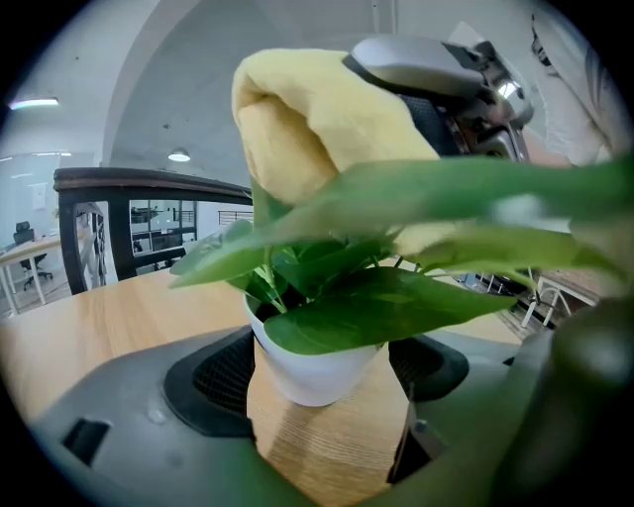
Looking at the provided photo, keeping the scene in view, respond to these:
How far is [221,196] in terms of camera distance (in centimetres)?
49.3

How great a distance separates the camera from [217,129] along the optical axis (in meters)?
3.002

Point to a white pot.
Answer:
(297, 362)

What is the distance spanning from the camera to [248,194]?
1.983ft

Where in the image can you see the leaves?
[377, 307]
